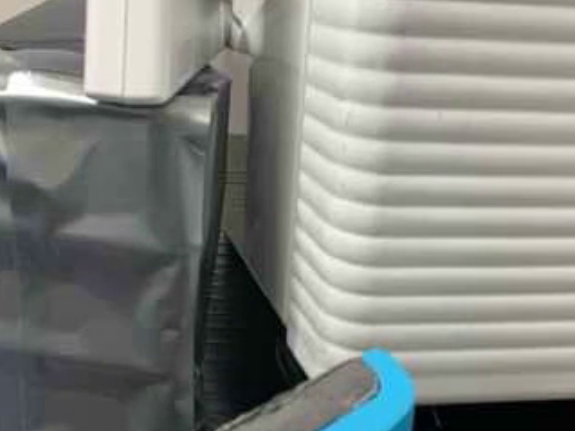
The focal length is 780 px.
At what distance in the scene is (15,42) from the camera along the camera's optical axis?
22.3 centimetres

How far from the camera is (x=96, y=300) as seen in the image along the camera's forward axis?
21.2cm

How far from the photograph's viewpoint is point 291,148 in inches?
8.91

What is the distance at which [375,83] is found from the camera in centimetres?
18.1

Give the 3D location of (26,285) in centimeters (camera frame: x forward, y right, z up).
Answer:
(21.1, -7.1, -1.9)

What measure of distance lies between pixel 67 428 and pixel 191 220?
7.5cm

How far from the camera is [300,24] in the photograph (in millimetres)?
216

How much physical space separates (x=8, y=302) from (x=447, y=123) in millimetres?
125

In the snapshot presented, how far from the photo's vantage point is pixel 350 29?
0.183 meters

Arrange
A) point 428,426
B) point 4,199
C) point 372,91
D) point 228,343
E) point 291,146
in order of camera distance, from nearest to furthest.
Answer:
point 372,91, point 4,199, point 291,146, point 428,426, point 228,343

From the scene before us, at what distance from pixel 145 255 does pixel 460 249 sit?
82 millimetres

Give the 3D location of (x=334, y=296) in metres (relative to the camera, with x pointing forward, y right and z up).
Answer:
(0.194, 0.012, -0.020)

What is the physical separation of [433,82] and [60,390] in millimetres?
133

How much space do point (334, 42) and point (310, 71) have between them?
0.017m

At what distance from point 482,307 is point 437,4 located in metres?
0.073

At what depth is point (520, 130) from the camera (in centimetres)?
18.5

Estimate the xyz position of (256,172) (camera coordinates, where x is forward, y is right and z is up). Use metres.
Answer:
(0.275, -0.011, 0.015)

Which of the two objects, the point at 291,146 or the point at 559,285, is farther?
the point at 291,146

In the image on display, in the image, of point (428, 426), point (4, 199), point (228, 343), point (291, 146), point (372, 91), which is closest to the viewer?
point (372, 91)

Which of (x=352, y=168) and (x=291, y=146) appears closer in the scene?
(x=352, y=168)

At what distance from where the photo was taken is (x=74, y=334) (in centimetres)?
21.6

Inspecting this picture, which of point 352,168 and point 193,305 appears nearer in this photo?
point 352,168

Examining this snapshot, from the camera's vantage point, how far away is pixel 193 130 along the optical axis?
19.9 cm
